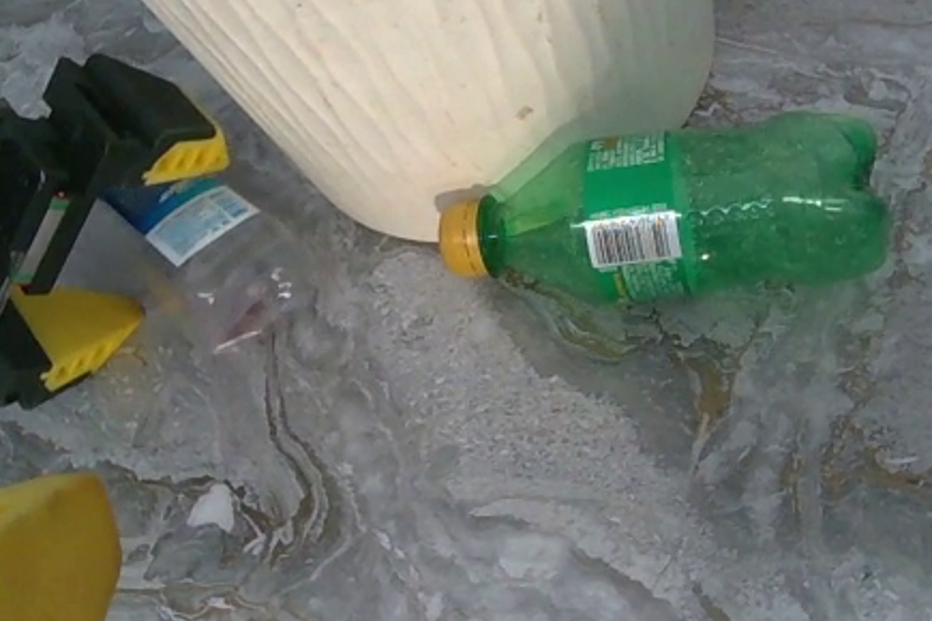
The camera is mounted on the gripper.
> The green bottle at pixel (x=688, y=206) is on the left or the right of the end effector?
Right
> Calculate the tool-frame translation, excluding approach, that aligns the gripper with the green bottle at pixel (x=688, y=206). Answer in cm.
5.5 centimetres to the right, 5.0 centimetres down
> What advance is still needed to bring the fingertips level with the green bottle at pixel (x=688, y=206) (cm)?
18.1 centimetres
